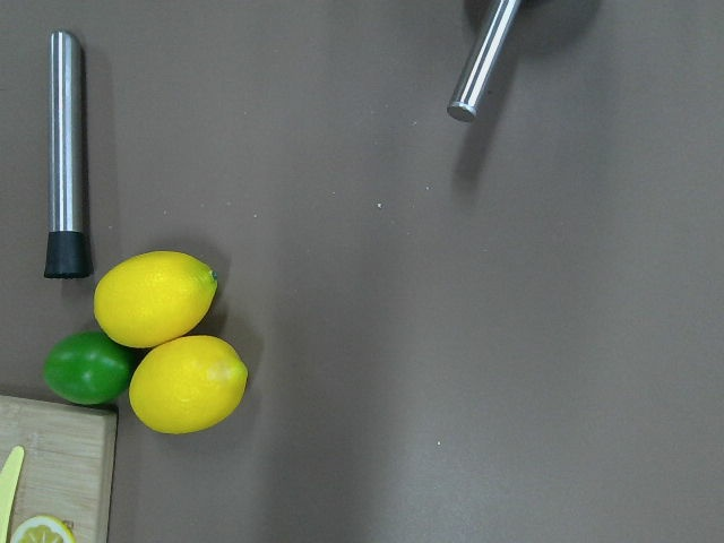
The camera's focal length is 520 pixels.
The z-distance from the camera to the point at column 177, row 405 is 0.343 m.
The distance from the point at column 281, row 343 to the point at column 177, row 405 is 0.086 m.
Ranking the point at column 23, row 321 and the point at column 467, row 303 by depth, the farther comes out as the point at column 23, row 321.
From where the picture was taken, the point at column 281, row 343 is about 0.395 m away.
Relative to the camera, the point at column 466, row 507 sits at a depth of 0.362 m.
